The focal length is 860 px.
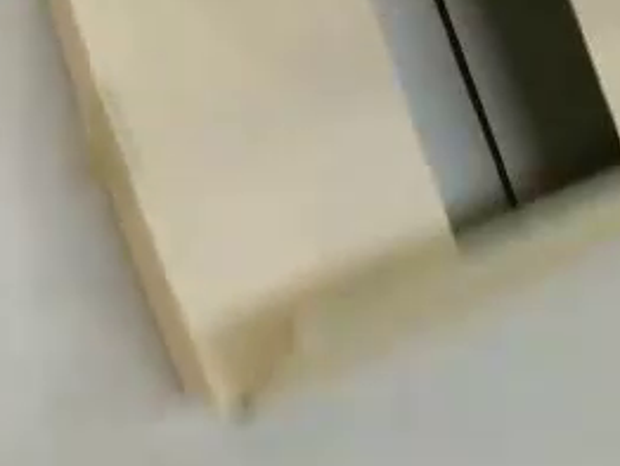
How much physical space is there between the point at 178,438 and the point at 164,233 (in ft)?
0.472

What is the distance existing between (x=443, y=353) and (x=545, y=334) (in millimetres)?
73

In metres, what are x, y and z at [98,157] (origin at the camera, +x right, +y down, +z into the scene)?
(-0.110, -0.041, 0.438)

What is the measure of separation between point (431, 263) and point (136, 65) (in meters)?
0.156

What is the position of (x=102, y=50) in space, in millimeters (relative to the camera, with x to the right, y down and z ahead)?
(-87, -77, 350)

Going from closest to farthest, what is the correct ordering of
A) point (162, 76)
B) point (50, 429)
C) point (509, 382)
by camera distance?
point (162, 76) < point (50, 429) < point (509, 382)

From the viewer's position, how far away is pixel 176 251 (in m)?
0.349

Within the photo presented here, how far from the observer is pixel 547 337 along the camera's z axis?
0.520 meters

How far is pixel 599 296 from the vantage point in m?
0.537

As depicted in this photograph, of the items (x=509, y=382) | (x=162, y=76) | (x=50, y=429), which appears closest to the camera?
(x=162, y=76)

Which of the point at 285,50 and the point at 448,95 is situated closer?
the point at 285,50

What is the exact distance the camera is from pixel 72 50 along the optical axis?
0.414 metres

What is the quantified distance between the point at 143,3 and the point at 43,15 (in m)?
0.127

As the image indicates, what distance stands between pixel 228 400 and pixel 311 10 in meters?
0.171

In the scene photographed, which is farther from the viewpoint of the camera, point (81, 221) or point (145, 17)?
point (81, 221)

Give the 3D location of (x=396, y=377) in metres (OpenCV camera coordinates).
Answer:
(0.049, 0.083, 0.486)

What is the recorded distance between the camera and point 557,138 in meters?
0.531

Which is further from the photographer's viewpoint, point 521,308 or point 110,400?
point 521,308

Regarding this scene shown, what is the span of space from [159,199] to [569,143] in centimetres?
29.3

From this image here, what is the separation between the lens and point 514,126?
523mm

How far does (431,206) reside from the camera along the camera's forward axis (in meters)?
0.387

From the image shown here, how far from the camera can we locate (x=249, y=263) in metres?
0.357

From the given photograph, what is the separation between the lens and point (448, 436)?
49.0 cm
